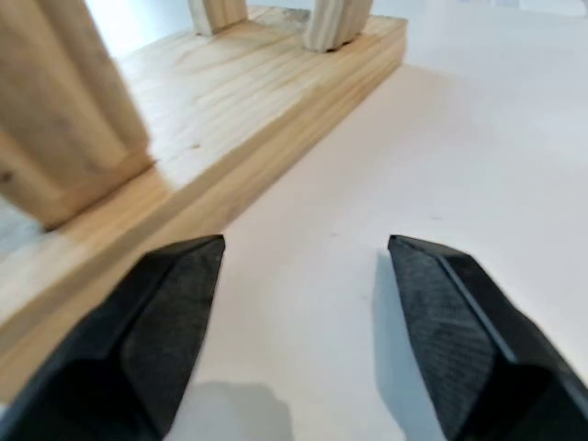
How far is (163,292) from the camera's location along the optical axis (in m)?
0.063

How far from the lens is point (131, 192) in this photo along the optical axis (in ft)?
0.301

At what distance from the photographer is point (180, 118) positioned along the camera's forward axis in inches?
4.81

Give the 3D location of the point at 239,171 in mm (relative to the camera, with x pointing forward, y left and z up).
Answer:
(113, 24, 26)

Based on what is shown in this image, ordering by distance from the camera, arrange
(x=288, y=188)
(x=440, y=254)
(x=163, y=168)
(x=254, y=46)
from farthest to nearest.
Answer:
(x=254, y=46)
(x=288, y=188)
(x=163, y=168)
(x=440, y=254)

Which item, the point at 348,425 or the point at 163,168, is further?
the point at 163,168

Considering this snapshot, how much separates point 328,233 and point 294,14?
0.631 feet

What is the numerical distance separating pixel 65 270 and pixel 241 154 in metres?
0.067

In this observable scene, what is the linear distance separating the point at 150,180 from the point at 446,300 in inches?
3.79

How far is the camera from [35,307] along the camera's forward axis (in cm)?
7.0

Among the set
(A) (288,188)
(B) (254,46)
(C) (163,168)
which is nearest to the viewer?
(C) (163,168)

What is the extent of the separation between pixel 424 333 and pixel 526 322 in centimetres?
2.4

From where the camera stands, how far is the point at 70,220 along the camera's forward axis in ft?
0.279

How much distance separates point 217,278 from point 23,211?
5.6 centimetres

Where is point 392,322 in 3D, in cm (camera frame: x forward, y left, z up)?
(8.9, -3.0, -2.8)

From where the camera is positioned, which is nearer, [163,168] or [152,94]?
[163,168]

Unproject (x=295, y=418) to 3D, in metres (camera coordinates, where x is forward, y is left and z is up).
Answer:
(0.073, 0.001, -0.048)

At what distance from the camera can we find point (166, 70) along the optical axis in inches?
6.25

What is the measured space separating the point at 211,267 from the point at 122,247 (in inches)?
1.03

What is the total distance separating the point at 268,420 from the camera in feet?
0.240

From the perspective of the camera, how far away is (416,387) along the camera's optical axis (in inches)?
3.04

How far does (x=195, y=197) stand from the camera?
0.100 meters
